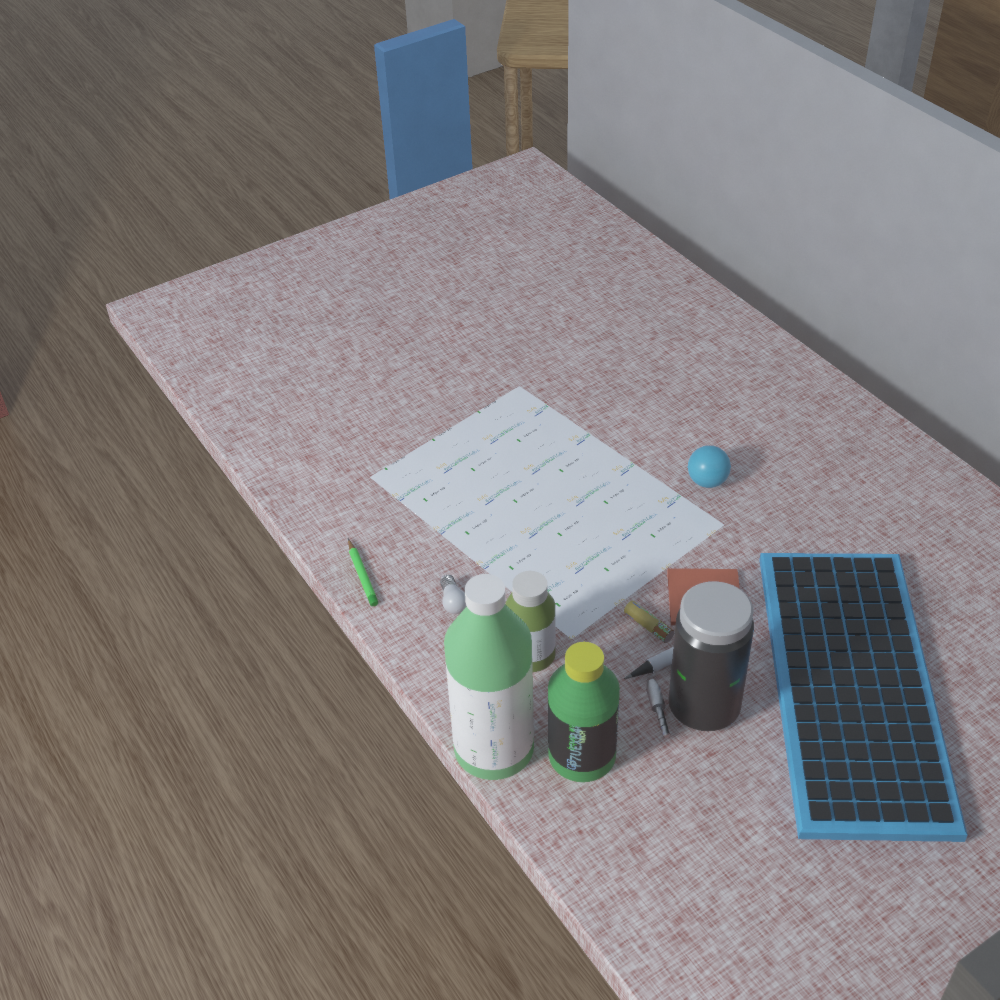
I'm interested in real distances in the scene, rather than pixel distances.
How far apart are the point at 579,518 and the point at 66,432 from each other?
1.613 meters

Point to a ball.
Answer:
[709, 466]

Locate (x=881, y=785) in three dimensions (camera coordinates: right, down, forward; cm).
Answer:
(30.7, 23.0, 106.3)

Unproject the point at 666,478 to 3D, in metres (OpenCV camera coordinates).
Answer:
(0.170, -0.022, 1.348)

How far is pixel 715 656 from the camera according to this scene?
1048 millimetres

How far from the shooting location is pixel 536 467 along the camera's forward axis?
1365mm

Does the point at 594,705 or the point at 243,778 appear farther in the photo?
the point at 243,778

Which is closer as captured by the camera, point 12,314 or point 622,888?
point 622,888

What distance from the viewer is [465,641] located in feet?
3.274

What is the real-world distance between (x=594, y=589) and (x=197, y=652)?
1.144 m

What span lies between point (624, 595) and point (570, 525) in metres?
0.104

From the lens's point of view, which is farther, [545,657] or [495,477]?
[495,477]

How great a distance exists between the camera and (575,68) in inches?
70.06

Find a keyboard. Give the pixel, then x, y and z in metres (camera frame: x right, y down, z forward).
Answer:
(857, 701), at (0.304, 0.171, 1.122)

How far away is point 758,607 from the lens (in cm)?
122.2

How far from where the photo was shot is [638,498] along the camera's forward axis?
1.328 m

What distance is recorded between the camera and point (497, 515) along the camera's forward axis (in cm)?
131.7

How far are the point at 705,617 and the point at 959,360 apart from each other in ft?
1.743

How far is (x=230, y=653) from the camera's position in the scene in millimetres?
2203
